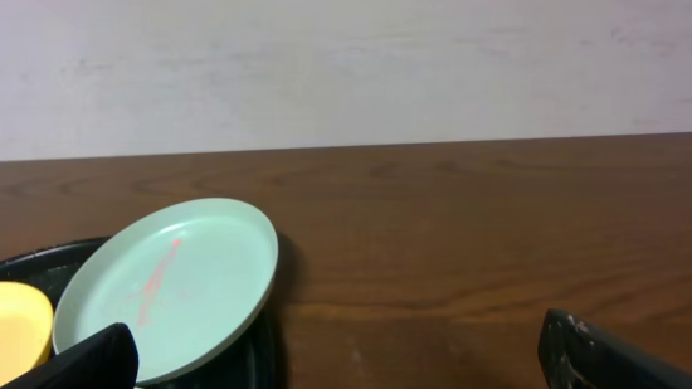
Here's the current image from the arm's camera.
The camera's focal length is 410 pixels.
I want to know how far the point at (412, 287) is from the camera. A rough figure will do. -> Looks like 35 centimetres.
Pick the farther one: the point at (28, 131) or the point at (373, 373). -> The farther one is the point at (28, 131).
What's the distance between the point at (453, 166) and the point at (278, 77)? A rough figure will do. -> Approximately 27 centimetres.
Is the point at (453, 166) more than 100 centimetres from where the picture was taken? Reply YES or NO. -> NO.
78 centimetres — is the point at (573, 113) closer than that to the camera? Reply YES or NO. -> YES.
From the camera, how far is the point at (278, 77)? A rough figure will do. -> Estimated at 57 centimetres.
